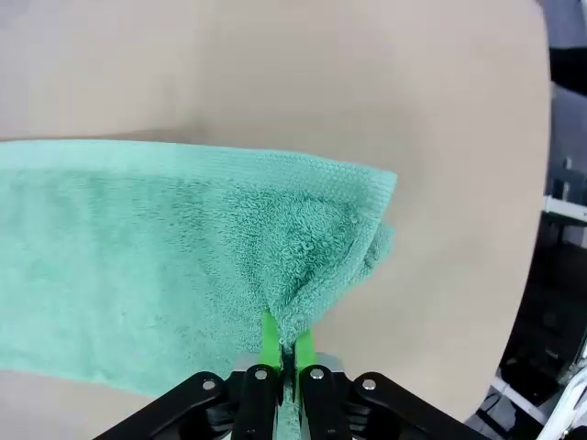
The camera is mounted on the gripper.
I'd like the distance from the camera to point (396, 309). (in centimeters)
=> Roughly 29 cm from the viewpoint.
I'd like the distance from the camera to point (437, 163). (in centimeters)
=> Roughly 26 cm from the viewpoint.
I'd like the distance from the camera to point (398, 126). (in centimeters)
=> Roughly 24 cm from the viewpoint.
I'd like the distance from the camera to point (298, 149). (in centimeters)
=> Roughly 22 cm from the viewpoint.
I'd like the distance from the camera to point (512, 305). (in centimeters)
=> Roughly 36 cm from the viewpoint.
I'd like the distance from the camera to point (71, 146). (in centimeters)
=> Roughly 17 cm from the viewpoint.
